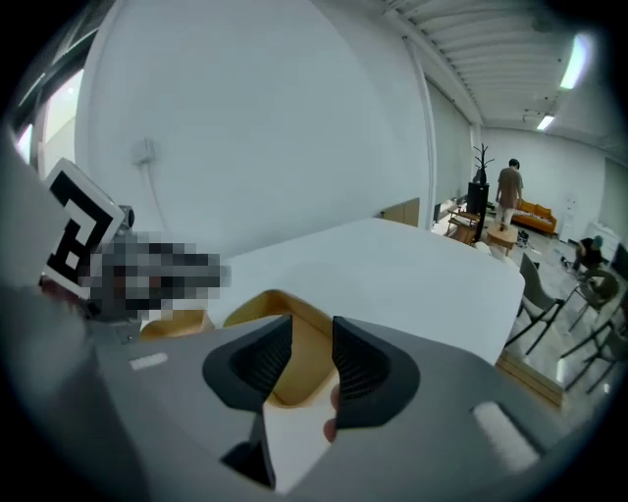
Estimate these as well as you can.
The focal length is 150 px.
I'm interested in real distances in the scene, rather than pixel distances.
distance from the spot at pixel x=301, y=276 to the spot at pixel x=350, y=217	0.542 m
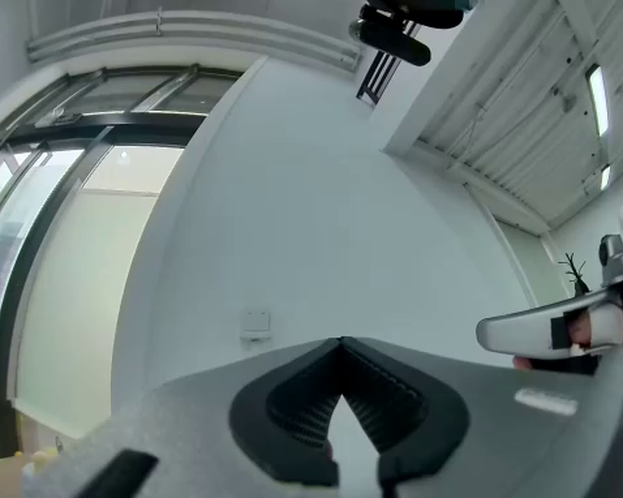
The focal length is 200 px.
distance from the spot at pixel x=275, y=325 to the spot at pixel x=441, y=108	1.855 m
